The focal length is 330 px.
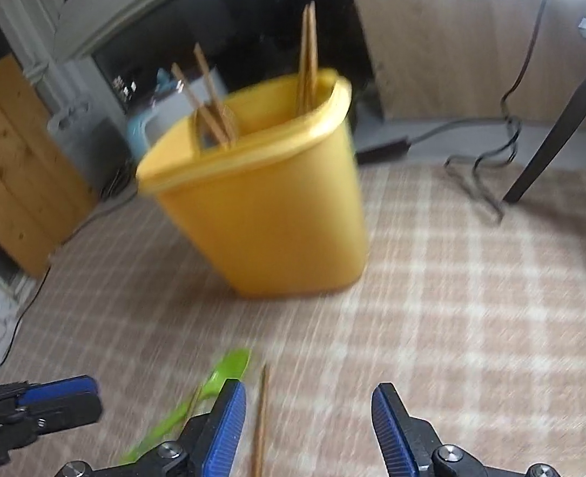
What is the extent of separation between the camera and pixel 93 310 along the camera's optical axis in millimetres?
370

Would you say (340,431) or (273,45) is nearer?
(340,431)

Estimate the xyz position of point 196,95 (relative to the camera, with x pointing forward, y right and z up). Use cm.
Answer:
(46.0, -14.4, 22.2)

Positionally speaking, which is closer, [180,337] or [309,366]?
[309,366]

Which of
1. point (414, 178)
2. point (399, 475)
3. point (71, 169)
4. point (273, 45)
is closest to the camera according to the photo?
point (399, 475)

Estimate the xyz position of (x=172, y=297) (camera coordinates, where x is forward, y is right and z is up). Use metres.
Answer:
(0.327, -0.126, -0.058)

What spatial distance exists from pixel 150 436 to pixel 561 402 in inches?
11.88

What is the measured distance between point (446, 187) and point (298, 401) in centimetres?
24.4

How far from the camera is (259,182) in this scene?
183mm

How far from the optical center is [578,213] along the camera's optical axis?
0.227 meters

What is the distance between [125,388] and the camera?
0.261 m

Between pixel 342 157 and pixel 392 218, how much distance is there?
12.4 centimetres

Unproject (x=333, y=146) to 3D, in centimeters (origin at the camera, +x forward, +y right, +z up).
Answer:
(18.0, 2.2, 5.2)

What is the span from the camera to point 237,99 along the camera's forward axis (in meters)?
0.257

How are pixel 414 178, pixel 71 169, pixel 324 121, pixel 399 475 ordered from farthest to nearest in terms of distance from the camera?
pixel 71 169 → pixel 414 178 → pixel 324 121 → pixel 399 475

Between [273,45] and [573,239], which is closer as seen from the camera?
[573,239]

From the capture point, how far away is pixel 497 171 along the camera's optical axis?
302 millimetres

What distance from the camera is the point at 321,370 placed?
0.214 meters

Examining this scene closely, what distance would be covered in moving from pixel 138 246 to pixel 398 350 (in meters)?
0.373

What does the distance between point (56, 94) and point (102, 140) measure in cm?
17.9

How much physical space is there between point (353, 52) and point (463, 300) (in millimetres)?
468

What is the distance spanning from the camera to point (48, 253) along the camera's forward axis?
0.558m

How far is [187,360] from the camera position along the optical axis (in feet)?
0.853
